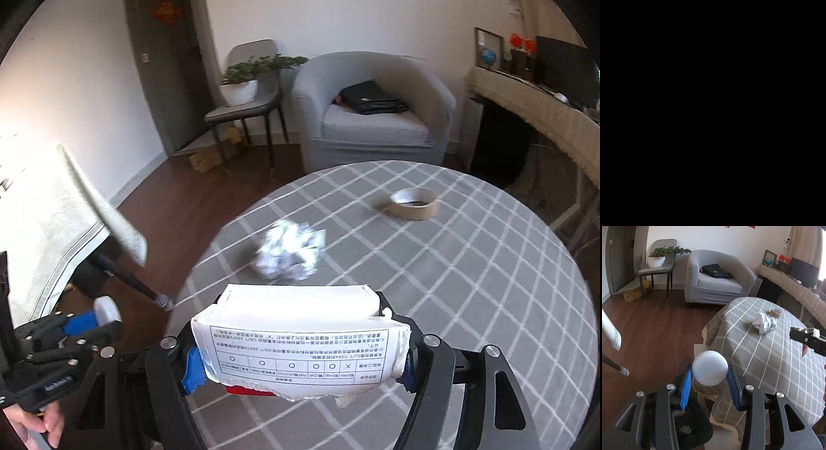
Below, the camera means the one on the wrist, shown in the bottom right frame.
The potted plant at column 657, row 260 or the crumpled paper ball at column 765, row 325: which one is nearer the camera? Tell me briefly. The crumpled paper ball is nearer.
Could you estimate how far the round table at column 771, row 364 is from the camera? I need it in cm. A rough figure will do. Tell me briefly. I'd estimate 18 cm.
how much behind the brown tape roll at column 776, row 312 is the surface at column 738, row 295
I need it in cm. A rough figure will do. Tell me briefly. The surface at column 738, row 295 is 73 cm farther back.
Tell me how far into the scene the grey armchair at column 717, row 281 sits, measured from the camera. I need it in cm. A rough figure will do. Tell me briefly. That's 95 cm.
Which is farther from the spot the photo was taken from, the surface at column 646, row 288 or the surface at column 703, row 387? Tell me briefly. I think the surface at column 646, row 288.
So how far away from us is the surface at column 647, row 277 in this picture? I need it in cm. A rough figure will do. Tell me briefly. Depth: 119 cm.
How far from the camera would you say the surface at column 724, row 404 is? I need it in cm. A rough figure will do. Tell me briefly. Estimated at 18 cm.
